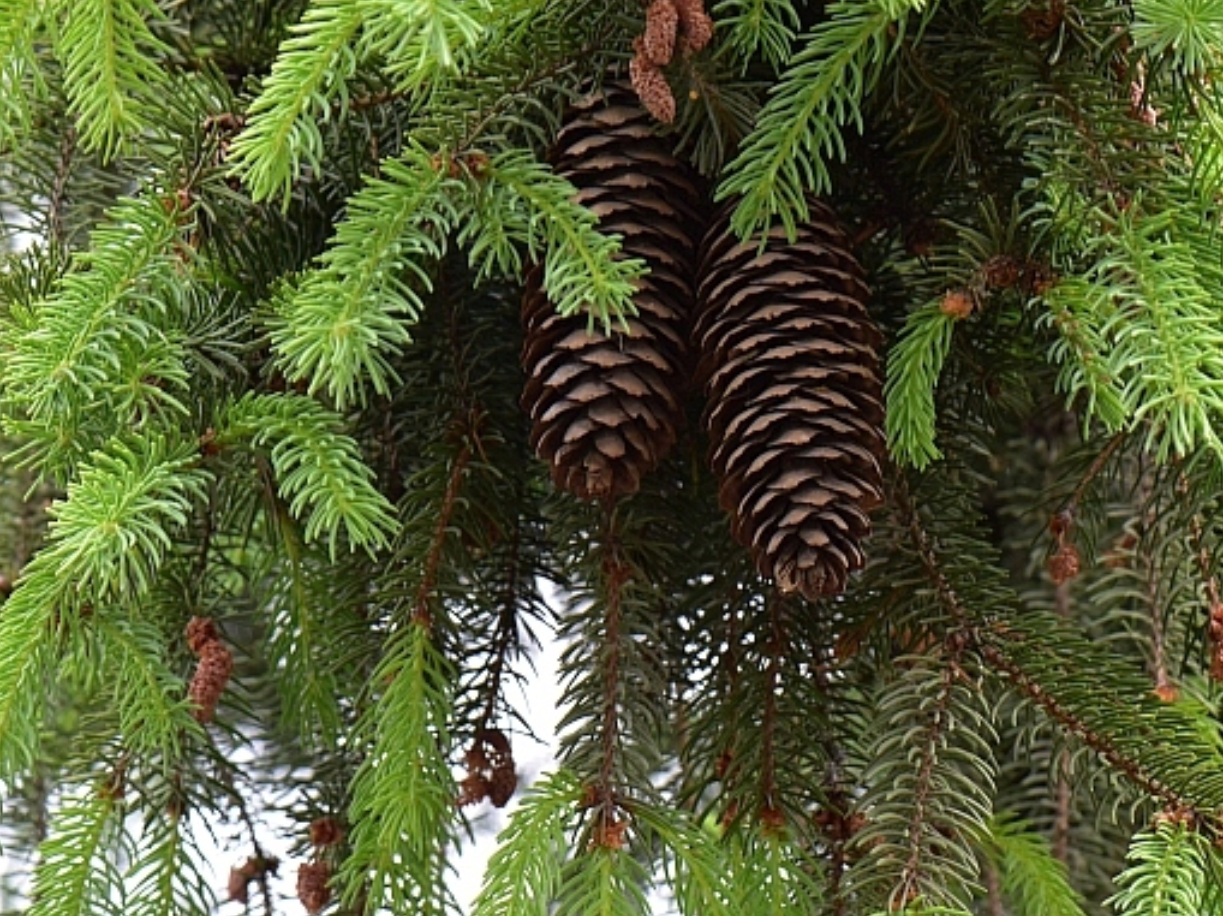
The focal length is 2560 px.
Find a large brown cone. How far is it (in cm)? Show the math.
Position in the image: (642, 361)
Edge pixels: (599, 496), (633, 97)
Size in pixels = sqrt((633 - 599)^2 + (496 - 97)^2) = 400 px
Physical size ≈ 10.4 cm
Distance from the camera = focal length * physical size / size in pixels = 2560 * 10.4 / 400 = 66.6 cm
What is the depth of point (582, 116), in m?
0.675
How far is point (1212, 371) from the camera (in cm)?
64.7
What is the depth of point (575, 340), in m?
0.655
